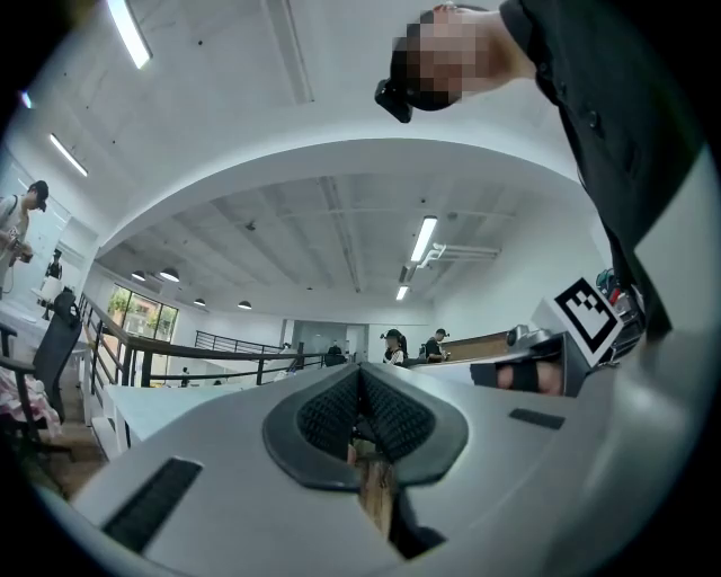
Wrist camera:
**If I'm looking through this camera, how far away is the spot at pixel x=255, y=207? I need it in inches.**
Approximately 118.0 in

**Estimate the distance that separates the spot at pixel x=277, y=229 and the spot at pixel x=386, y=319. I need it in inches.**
Approximately 188.1 in

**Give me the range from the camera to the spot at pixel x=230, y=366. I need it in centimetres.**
Approximately 597.8 cm

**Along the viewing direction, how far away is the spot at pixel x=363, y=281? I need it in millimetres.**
Approximately 5696 mm

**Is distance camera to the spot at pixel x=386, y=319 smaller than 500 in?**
Yep

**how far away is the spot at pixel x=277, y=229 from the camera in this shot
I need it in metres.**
Approximately 3.671 m

